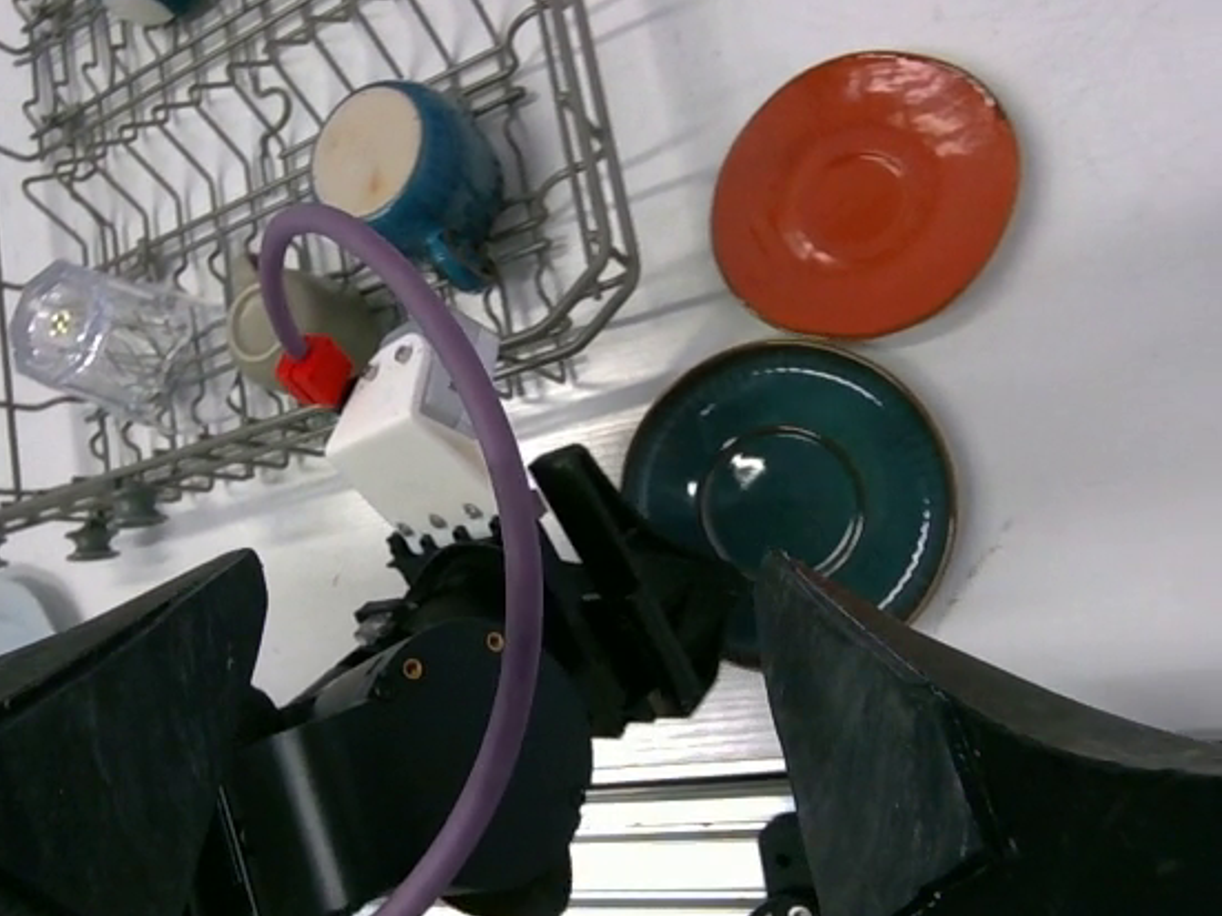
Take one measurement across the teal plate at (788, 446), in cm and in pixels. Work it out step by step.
Physical size ≈ 13.4 cm
Opposite edges: (649, 413), (954, 515)
Size in the image = sqrt((954 - 649)^2 + (515 - 413)^2) = 322 px
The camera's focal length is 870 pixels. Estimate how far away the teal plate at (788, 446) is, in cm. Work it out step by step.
Distance = focal length * physical size / size in the image = 870 * 13.4 / 322 = 36.2 cm
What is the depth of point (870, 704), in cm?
9.8
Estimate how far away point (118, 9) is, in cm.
53.3
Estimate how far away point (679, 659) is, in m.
0.291
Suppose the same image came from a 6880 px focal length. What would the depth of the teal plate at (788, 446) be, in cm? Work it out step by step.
Distance = focal length * physical size / size in the image = 6880 * 13.4 / 322 = 286.3 cm
